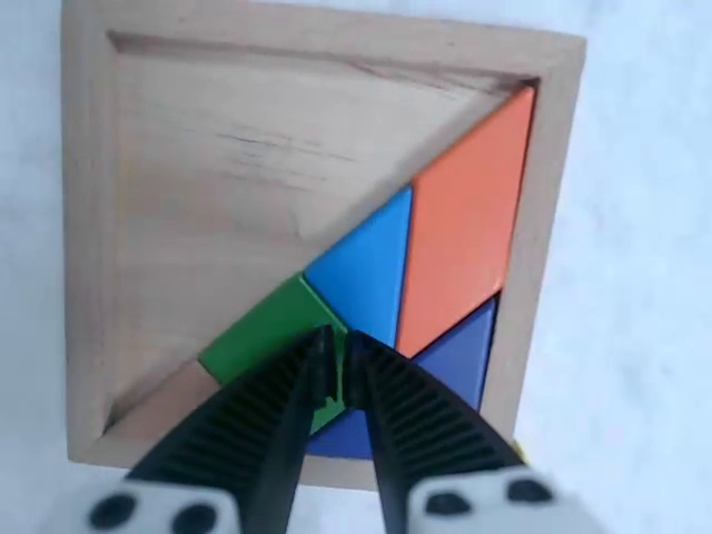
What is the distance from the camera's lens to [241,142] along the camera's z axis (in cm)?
12.5

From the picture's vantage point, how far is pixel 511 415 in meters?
0.136

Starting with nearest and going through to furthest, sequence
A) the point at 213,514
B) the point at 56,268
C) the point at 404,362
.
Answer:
the point at 213,514 < the point at 404,362 < the point at 56,268

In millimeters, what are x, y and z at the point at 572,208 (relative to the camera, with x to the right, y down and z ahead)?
(53, -15, 131)

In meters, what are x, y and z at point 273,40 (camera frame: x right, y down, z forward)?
(-0.022, -0.053, 0.117)

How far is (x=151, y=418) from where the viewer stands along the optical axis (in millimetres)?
135

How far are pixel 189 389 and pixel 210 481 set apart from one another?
5.8 centimetres

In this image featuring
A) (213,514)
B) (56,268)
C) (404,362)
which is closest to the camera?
(213,514)

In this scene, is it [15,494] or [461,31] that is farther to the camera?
[15,494]

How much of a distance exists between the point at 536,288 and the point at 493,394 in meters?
0.030

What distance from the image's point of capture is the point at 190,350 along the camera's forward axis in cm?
13.4

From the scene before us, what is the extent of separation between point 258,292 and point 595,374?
0.314ft

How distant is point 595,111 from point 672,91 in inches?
0.78

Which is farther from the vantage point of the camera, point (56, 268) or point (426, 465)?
point (56, 268)

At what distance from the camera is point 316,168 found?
0.126 m

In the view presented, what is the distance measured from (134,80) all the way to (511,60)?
0.090 metres

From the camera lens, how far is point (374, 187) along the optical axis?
0.416 feet

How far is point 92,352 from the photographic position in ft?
0.433

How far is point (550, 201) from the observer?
0.125 metres

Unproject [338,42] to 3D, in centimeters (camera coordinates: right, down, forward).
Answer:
(-0.7, -5.2, 11.7)

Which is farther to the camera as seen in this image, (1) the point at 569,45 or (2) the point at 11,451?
(2) the point at 11,451

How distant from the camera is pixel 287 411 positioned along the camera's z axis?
0.097 metres

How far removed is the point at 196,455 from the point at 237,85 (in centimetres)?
8.4
